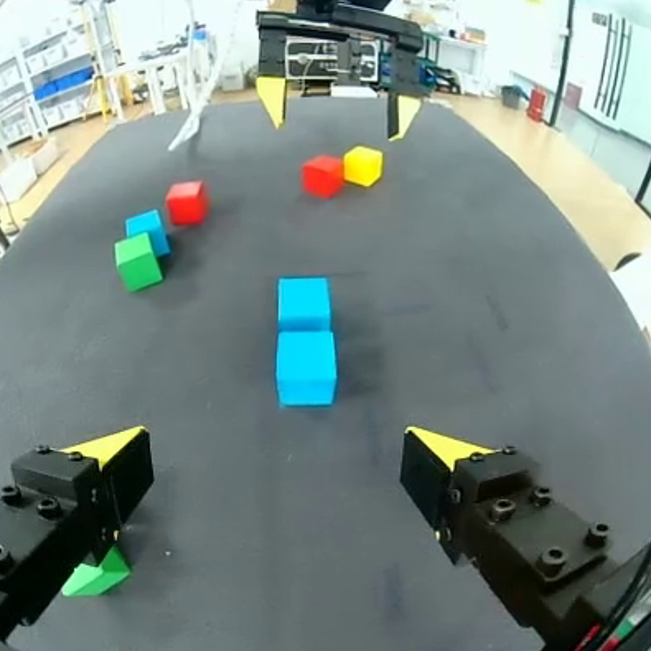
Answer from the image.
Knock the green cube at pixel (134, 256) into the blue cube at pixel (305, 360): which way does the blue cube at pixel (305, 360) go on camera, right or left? right
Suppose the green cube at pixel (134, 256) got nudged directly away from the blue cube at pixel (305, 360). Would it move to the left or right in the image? left
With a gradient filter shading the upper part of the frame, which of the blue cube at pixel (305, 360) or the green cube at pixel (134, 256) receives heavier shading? the green cube
